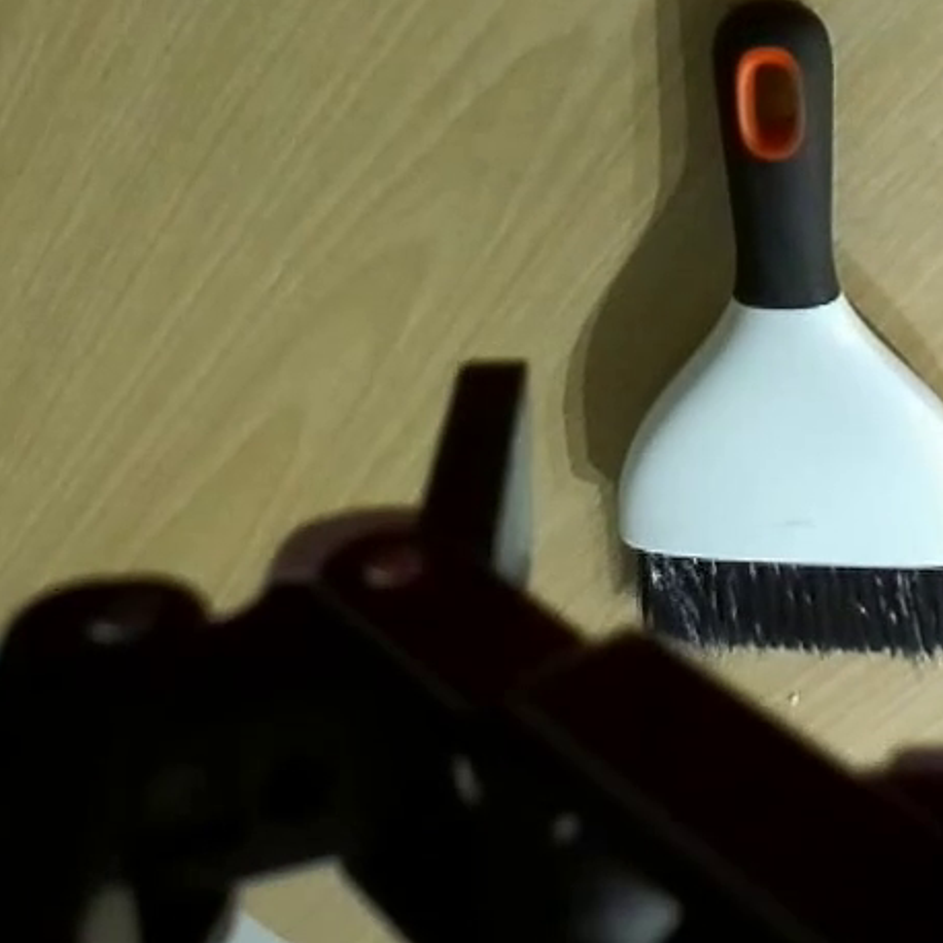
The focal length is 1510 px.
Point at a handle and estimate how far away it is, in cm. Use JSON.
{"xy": [777, 73], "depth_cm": 46.3}
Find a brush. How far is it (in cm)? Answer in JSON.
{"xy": [814, 530], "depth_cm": 56.5}
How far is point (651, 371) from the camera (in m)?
0.571
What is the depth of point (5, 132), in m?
0.560
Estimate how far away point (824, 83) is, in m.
0.466
